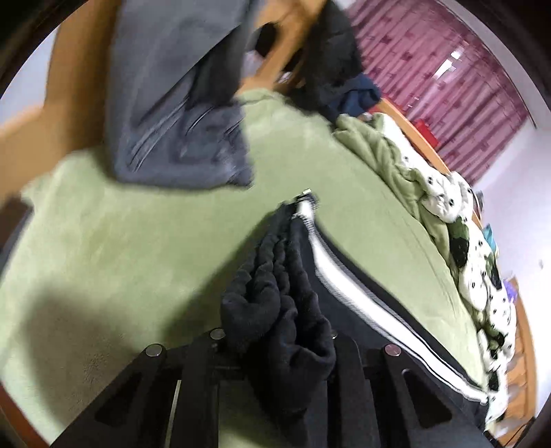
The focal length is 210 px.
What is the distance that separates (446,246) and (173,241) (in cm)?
91.2

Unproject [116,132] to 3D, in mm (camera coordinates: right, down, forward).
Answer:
(-117, -81, 113)

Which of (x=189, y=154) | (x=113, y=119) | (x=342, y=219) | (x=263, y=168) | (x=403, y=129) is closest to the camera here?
(x=113, y=119)

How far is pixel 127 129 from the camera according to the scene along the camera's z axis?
123 mm

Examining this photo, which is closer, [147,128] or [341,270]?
[147,128]

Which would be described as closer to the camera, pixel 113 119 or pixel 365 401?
pixel 365 401

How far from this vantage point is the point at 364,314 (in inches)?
8.13

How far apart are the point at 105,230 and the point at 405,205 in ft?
2.66

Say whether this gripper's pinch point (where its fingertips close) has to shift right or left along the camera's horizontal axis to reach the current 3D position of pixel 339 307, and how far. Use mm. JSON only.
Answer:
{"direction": "right", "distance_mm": 67}

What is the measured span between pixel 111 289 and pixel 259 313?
9.6 centimetres

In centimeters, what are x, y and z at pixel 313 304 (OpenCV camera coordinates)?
(2.1, 3.2, 10.2)

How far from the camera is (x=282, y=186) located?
0.947ft

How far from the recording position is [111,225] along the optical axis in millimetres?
123

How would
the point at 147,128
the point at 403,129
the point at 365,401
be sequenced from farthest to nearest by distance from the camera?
the point at 403,129, the point at 147,128, the point at 365,401

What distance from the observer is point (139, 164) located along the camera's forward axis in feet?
0.51

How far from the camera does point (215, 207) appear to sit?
19.7 cm

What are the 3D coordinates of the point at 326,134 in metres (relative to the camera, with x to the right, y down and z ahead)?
(0.176, -0.340, 0.614)

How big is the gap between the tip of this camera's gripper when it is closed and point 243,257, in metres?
0.06

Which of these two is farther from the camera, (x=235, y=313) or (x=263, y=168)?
(x=263, y=168)

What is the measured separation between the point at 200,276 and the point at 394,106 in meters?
2.41

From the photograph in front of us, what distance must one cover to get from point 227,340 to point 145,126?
0.20 meters

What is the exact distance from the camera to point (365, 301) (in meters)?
0.22

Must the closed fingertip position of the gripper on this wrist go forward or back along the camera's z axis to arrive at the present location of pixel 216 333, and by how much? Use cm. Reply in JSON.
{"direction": "back", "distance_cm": 4.8}

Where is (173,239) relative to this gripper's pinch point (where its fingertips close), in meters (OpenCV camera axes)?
(-0.075, -0.035, 0.021)

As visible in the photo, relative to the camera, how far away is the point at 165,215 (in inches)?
6.19

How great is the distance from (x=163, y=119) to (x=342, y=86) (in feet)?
2.18

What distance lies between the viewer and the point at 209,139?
9.35 inches
